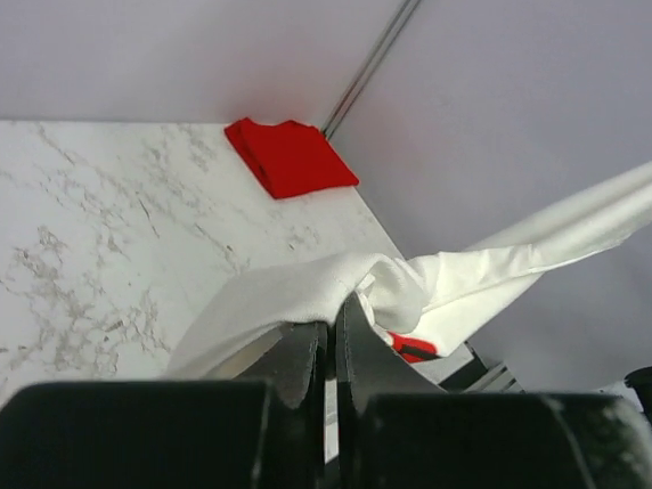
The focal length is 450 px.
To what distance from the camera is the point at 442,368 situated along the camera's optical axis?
0.88 meters

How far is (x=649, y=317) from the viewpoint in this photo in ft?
2.48

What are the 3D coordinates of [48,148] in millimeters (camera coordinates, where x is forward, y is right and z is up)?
(736, -454, 157)

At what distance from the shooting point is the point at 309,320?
0.375ft

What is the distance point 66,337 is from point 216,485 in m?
0.65

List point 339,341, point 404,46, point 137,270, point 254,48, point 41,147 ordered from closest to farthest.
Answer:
point 339,341
point 137,270
point 41,147
point 254,48
point 404,46

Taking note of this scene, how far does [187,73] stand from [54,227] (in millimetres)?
374

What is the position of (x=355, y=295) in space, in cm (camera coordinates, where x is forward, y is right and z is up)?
(13.8, 0.9, -1.6)

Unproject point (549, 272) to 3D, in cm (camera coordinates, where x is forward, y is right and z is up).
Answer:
(86.1, 44.0, -5.6)

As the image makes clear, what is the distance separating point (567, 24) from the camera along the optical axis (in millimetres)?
766

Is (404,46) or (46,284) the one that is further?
(404,46)

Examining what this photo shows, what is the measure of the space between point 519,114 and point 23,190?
0.86 m

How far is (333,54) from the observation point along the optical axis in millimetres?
997

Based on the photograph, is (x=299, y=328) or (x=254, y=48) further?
(x=254, y=48)

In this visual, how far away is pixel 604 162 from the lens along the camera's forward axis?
0.76 metres

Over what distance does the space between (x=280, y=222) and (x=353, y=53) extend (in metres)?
0.45

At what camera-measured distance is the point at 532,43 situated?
2.667 ft

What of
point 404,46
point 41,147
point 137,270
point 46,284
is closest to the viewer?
point 46,284

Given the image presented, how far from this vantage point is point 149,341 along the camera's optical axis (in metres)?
0.62

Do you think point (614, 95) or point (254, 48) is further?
point (254, 48)

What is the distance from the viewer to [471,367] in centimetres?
91.9

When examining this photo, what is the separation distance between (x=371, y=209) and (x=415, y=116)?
0.804 ft

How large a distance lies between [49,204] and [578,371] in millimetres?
982
